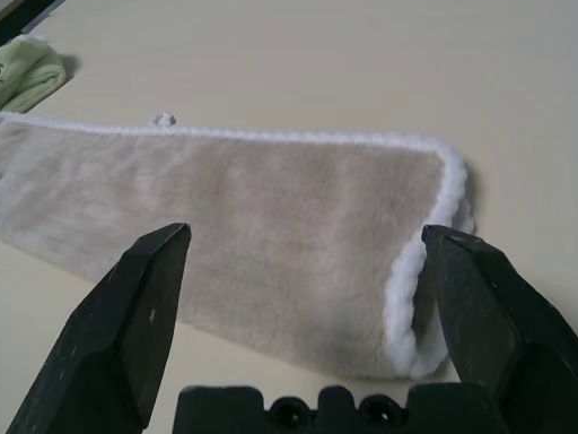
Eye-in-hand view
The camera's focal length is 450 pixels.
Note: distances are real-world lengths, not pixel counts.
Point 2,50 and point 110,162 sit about 28.8 centimetres from each other.
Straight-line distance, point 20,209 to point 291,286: 25.9 centimetres.
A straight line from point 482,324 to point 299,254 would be 12.5 centimetres long.
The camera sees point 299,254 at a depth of 21.3 centimetres.
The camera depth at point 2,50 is 48.5 centimetres.
